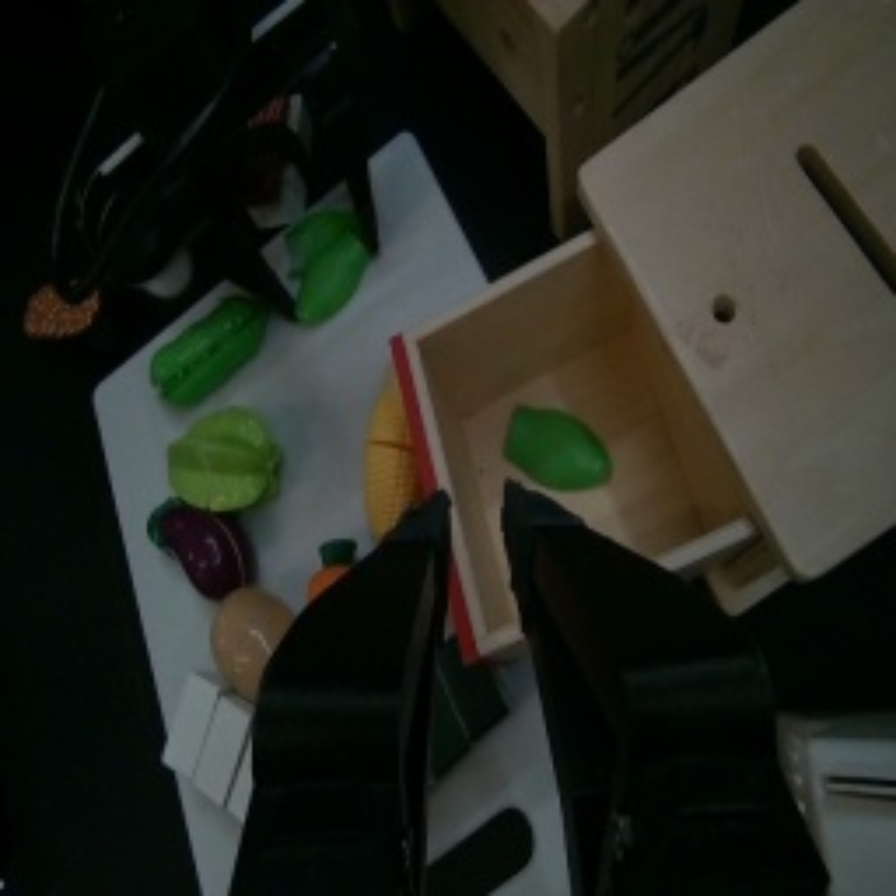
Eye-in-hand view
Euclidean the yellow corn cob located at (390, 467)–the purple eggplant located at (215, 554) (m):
0.108
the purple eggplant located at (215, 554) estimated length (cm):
6.3
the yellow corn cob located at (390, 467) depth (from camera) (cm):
29.0
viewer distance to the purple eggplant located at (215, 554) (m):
0.307
